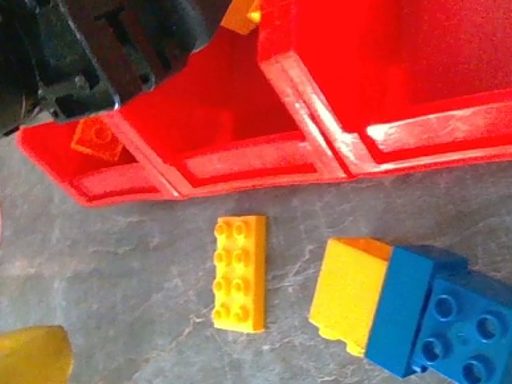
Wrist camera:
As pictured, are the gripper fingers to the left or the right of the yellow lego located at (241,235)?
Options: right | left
right
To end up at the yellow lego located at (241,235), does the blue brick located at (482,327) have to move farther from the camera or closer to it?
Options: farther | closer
farther
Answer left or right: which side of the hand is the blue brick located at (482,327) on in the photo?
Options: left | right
right
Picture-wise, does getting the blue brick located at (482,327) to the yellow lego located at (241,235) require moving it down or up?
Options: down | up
up
